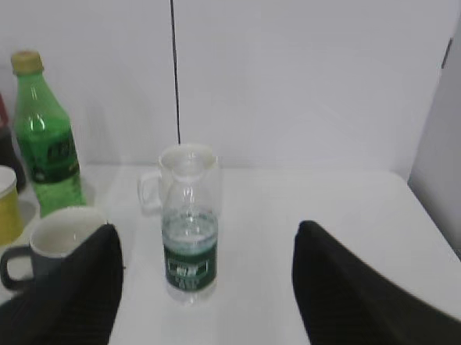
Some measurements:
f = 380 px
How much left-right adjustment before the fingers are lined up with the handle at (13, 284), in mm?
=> left: 199 mm
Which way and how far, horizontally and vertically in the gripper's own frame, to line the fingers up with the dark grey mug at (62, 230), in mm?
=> left: 152 mm; down: 153 mm
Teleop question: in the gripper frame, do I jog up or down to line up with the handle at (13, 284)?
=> down
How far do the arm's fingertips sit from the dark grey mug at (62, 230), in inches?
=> roughly 13.1 in
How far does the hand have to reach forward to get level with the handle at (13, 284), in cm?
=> roughly 22.3 cm
